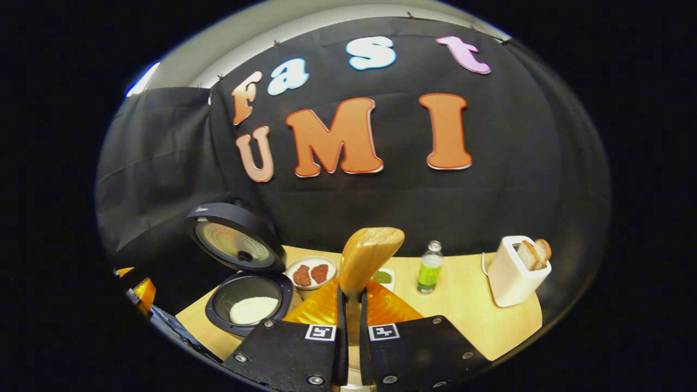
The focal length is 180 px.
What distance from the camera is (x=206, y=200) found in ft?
2.481

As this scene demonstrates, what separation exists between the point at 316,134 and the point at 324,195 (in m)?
0.274

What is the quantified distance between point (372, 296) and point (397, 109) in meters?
0.590

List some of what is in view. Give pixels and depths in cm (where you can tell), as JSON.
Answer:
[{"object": "light wooden table", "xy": [468, 321]}, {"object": "open rice cooker", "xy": [248, 305]}, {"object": "green bottle", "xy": [430, 269], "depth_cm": 38.3}, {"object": "white toaster", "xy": [514, 272]}]

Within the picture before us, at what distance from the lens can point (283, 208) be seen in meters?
0.793

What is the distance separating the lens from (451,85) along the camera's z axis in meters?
0.394

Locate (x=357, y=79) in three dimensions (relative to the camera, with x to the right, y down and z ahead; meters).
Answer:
(0.027, -0.494, 0.490)

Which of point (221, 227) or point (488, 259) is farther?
point (488, 259)

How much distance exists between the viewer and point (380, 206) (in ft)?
2.086

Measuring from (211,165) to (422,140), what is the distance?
3.435 ft

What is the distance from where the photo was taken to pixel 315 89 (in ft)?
1.798

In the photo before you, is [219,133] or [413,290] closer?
[413,290]

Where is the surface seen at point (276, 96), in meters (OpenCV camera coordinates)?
(-0.331, -0.529, 0.605)

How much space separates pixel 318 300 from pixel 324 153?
1.990 feet

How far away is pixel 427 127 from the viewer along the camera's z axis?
48.4 centimetres

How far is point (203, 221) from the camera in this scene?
0.827 feet

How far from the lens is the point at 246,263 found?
36.4 cm

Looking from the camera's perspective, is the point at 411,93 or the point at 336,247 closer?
the point at 411,93
